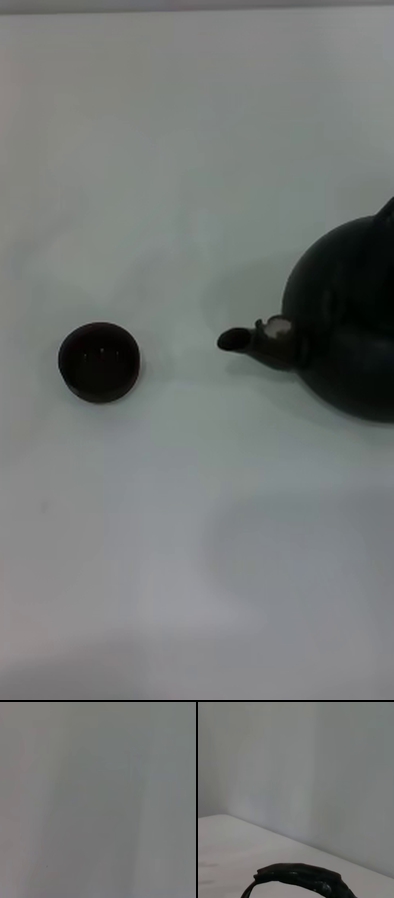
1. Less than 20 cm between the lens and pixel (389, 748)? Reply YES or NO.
NO
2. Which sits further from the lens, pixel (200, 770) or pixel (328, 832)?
Pixel (200, 770)
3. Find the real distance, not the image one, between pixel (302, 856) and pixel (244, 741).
39.9 cm
